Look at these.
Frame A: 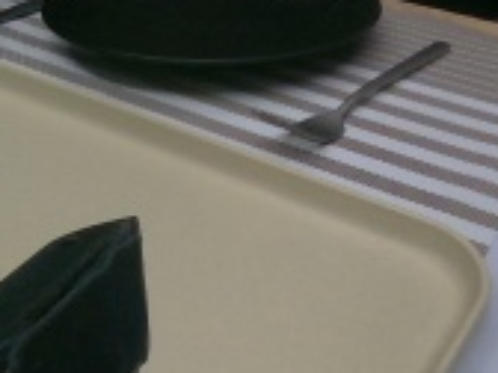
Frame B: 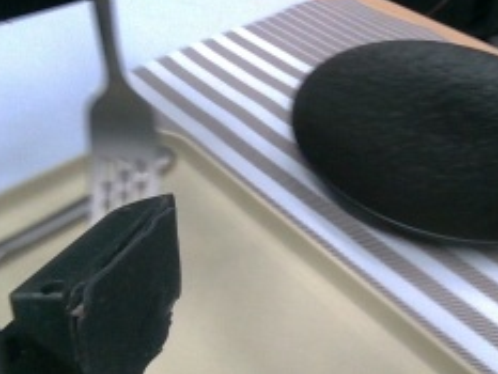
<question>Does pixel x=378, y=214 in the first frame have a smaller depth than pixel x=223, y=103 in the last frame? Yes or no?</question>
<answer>yes</answer>
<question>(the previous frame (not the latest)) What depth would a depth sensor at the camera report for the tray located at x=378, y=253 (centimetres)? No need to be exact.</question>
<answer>24 cm</answer>
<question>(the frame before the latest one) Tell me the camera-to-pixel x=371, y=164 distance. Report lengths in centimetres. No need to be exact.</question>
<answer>30 cm</answer>
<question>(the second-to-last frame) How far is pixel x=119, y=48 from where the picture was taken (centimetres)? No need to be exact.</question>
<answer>38 cm</answer>
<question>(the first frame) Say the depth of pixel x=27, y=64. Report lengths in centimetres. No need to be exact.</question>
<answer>40 cm</answer>
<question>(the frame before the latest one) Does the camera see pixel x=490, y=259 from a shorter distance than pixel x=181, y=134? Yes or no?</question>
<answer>yes</answer>
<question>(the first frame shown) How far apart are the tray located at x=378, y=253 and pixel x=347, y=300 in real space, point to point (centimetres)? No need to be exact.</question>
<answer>3 cm</answer>
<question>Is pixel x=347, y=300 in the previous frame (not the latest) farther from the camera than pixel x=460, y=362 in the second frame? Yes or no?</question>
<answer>yes</answer>
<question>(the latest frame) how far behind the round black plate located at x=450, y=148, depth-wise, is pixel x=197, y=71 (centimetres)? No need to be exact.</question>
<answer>9 cm</answer>
